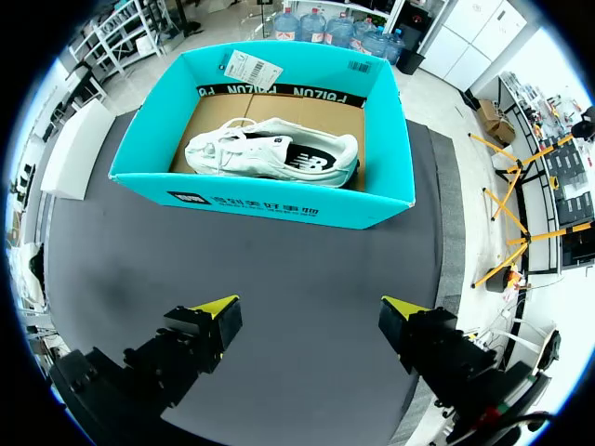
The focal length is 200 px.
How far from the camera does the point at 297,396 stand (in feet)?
0.897

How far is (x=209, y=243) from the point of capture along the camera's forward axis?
30.5 centimetres

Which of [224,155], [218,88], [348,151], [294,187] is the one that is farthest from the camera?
[218,88]

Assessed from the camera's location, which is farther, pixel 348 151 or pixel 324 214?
pixel 324 214

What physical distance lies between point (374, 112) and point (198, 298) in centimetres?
46.4

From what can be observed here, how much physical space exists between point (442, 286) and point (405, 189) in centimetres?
27.9

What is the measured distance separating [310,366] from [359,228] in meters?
0.264

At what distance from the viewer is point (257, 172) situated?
25.2cm

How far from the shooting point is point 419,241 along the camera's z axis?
0.344 metres

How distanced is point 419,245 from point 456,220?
0.135 m

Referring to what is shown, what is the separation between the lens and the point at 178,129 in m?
0.305

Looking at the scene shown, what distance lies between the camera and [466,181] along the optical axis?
4.220ft

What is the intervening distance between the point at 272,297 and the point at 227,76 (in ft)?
1.479

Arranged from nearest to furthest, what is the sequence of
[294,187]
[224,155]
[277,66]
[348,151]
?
1. [294,187]
2. [348,151]
3. [224,155]
4. [277,66]

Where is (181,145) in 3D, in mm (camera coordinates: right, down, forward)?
(-277, -178, 323)

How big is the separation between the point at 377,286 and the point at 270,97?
17.74 inches

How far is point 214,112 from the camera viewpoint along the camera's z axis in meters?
0.339

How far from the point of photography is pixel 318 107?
36.1 cm

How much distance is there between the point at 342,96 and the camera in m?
0.343

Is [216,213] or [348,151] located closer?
[348,151]

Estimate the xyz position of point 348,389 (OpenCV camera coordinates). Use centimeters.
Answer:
(7.3, 31.9, 28.4)

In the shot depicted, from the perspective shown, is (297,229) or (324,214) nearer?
(324,214)

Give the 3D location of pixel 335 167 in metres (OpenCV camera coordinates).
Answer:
(0.030, -0.076, 0.234)
